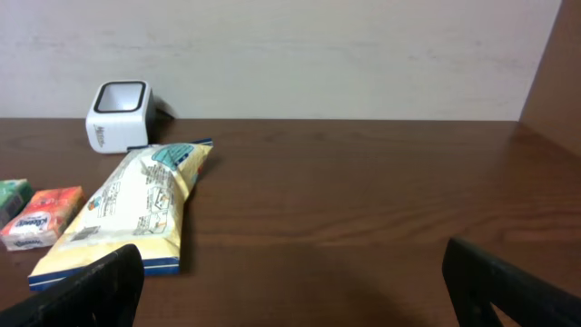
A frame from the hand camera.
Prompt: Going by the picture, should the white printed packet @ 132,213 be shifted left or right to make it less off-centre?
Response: Right.

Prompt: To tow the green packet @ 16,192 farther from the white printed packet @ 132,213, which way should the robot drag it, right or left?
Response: Left.

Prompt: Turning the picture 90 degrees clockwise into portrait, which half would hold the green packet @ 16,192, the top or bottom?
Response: Top.

